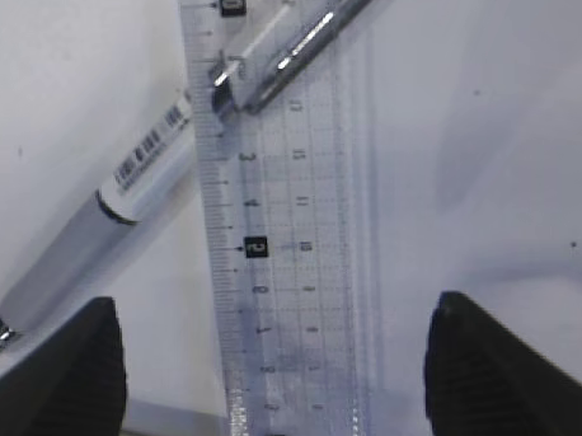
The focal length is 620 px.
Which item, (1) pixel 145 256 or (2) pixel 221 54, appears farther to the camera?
(1) pixel 145 256

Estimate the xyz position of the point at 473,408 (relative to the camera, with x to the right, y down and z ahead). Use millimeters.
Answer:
(28, 29, 99)

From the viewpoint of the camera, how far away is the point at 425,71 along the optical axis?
0.13m

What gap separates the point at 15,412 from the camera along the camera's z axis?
0.08 m

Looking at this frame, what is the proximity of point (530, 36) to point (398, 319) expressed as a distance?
0.07m

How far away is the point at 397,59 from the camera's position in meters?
0.13

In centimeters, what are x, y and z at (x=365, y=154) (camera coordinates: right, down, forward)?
(1.6, -1.4, 13.7)

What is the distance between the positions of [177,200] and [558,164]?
0.278 ft

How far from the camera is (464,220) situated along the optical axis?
0.465ft

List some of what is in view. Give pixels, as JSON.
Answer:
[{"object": "silver-and-clear ballpoint pen", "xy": [150, 170]}, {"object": "clear plastic ruler", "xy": [282, 244]}]

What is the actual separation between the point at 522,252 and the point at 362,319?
40 millimetres

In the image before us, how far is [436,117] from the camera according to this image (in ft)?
0.44

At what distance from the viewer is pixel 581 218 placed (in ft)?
0.46

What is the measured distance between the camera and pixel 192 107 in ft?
0.41

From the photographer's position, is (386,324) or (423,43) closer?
(423,43)

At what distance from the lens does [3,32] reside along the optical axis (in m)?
0.13
